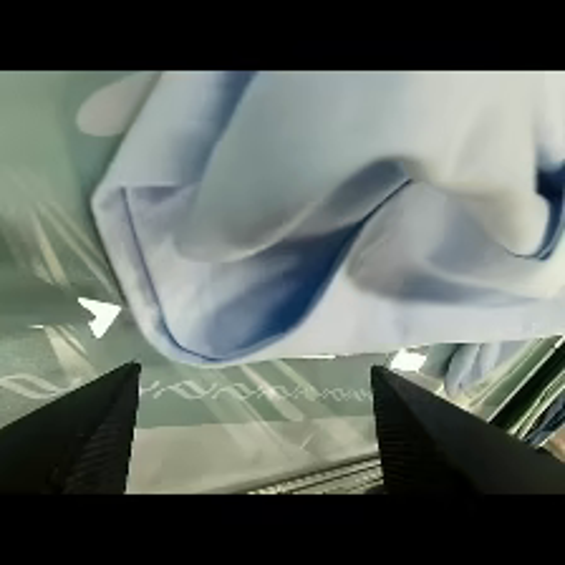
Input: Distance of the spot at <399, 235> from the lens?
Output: roughly 10.0 in
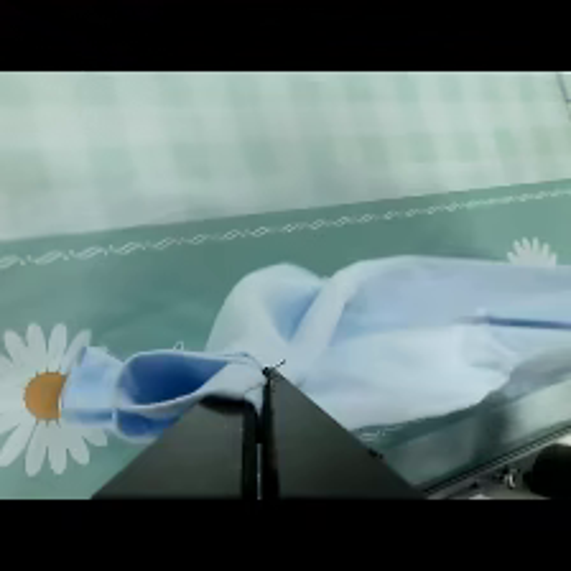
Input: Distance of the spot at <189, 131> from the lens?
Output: roughly 23.8 in
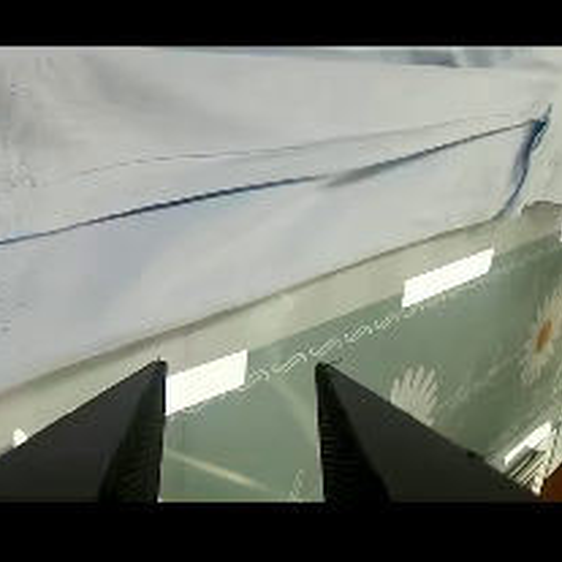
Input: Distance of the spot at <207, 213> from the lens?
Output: roughly 11.9 in
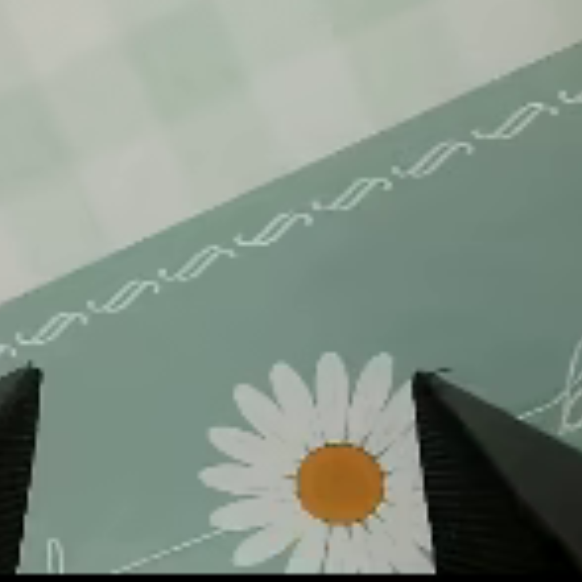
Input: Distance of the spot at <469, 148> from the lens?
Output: roughly 15.1 in
